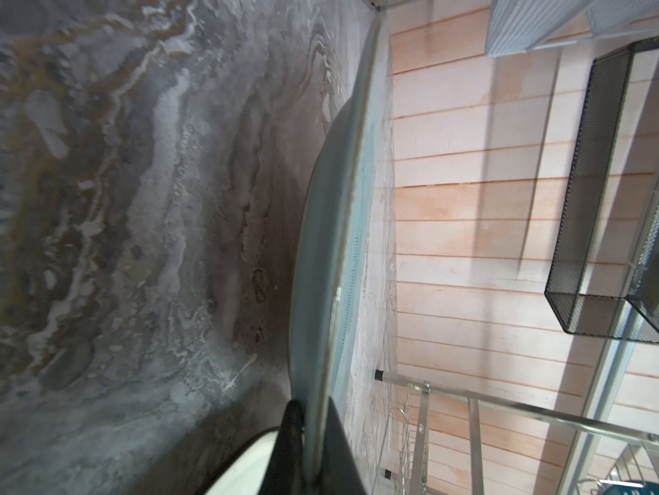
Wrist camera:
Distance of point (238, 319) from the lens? about 14.6 cm
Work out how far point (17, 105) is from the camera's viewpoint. about 6.6 cm
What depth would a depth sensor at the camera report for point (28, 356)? about 6.9 cm
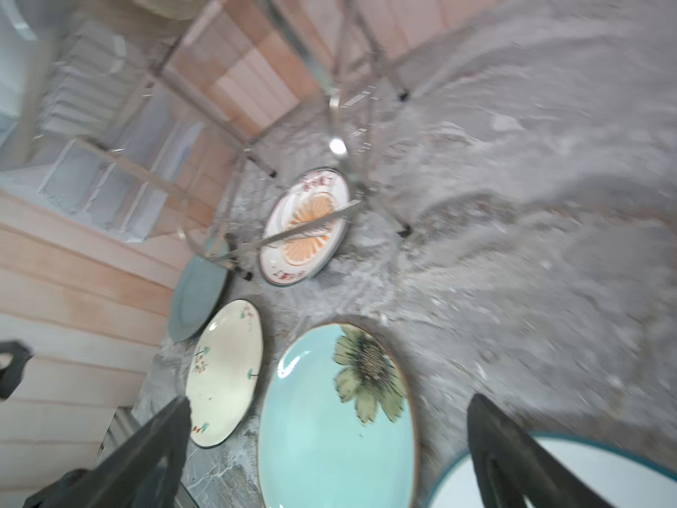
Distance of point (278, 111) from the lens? about 76.8 cm
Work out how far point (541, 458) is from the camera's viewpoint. about 7.1 cm
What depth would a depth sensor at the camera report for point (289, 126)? about 73.7 cm
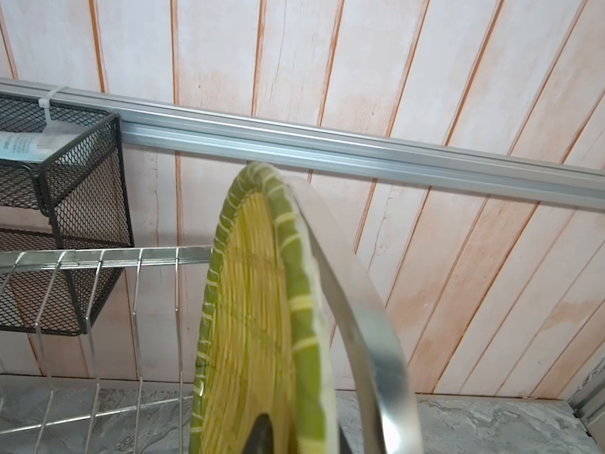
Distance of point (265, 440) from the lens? about 8.1 cm
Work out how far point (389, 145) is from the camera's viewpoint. about 34.0 cm
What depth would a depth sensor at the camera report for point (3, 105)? about 26.3 cm
